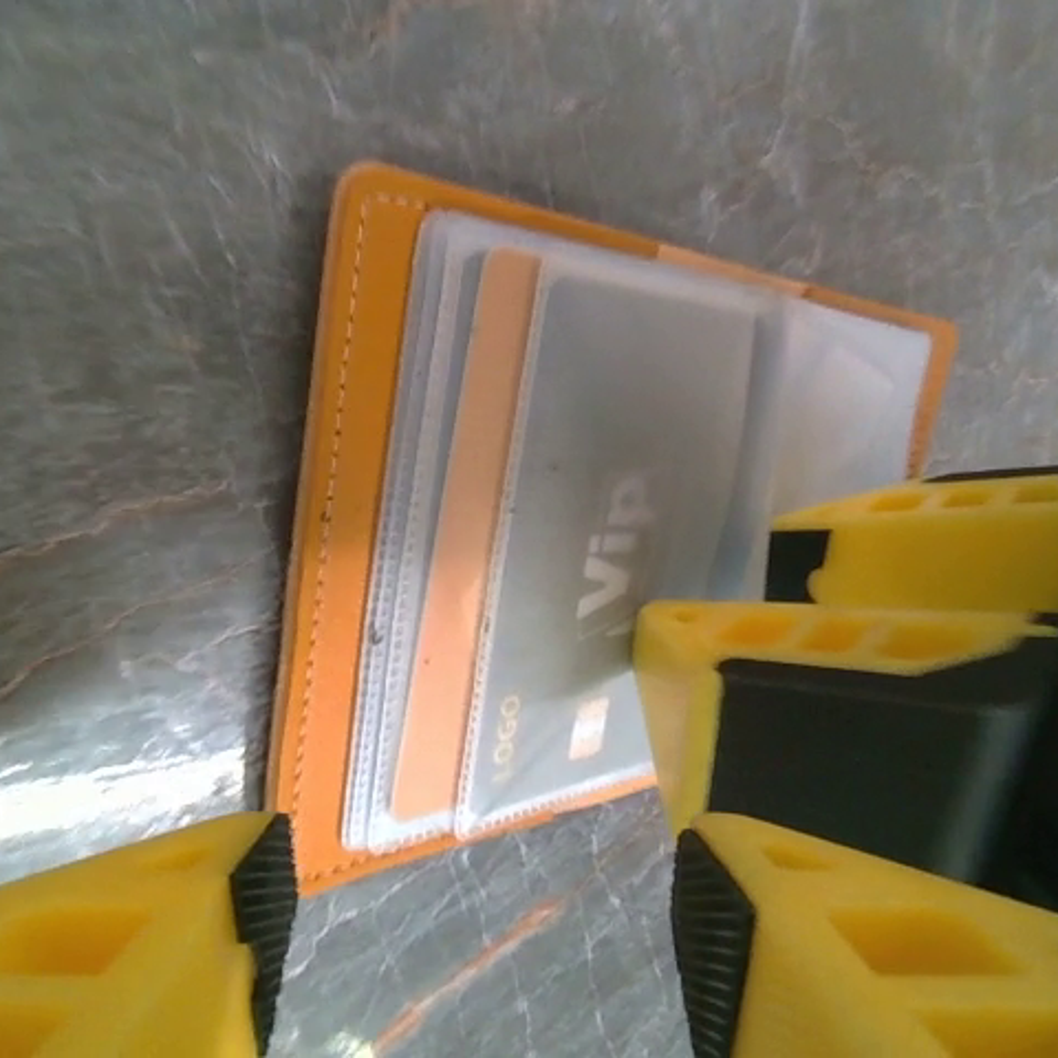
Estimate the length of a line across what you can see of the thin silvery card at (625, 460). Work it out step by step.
Physical span ≈ 9.2 cm
Edge pixels: (568, 798), (658, 266)
Span in pixels = √((658 - 568)² + (798 - 266)²) = 540 px
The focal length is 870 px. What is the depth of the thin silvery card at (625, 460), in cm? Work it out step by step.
Distance = focal length × physical span / span in pixels = 870 × 9.2 / 540 = 14.8 cm
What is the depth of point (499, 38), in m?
0.121
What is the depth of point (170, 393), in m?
0.106
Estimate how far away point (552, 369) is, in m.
0.129
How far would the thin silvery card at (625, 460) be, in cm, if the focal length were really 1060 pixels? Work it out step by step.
Distance = focal length × physical span / span in pixels = 1060 × 9.2 / 540 = 18.1 cm
